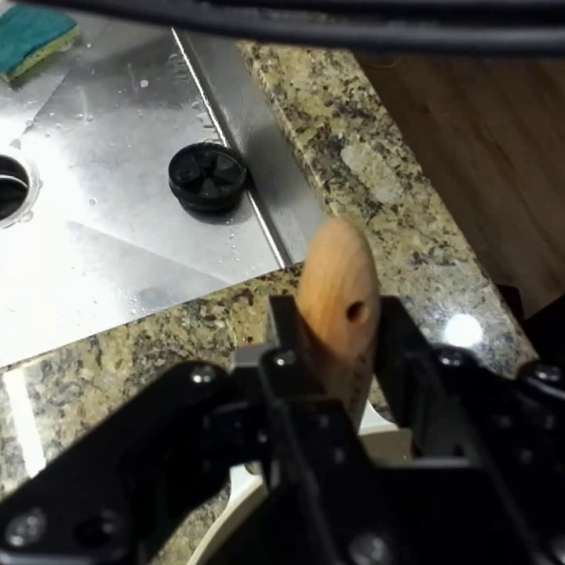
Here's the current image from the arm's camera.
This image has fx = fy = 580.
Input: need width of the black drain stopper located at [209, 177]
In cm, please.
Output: About 8.7 centimeters.
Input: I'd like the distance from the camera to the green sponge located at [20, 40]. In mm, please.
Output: The green sponge located at [20, 40] sits about 677 millimeters away.
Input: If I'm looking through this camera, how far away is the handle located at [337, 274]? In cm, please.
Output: I'd estimate 15.2 centimeters.
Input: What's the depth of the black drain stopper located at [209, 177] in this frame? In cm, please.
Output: That's 61.8 centimeters.
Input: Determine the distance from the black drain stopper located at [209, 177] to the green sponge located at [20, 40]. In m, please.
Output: approx 0.290 meters
